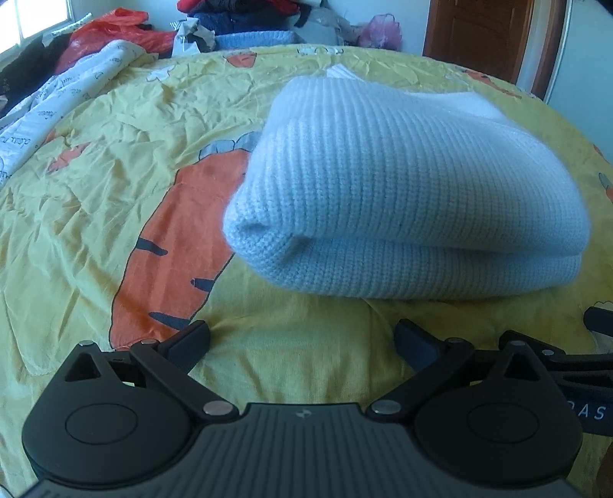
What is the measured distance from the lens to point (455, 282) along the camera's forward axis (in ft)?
0.430

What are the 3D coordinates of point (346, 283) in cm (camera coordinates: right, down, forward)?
(2.0, 1.2, 13.1)

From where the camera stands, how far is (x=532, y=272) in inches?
5.11

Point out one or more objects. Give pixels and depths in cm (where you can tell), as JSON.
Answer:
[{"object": "white patterned quilt", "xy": [57, 95]}, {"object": "pale blue knitted sweater", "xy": [406, 192], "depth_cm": 10.6}, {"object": "yellow carrot-print bed sheet", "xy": [115, 192], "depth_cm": 20.4}]

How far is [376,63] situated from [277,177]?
0.457 meters

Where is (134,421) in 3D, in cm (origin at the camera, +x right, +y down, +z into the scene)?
(-3.8, 3.7, 4.9)

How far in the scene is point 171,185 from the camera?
8.33 inches

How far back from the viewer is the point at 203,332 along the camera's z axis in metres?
0.129

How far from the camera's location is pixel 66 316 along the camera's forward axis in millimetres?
140

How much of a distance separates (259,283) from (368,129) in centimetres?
9.8

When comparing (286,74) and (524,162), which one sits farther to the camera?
(286,74)

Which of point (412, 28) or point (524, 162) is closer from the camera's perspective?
point (524, 162)

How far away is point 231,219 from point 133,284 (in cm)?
9.3

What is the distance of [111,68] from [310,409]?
63.8cm

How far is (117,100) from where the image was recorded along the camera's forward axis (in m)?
0.306

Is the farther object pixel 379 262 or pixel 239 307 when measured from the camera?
pixel 239 307

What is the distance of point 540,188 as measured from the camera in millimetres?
108

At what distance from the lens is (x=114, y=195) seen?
0.202 m
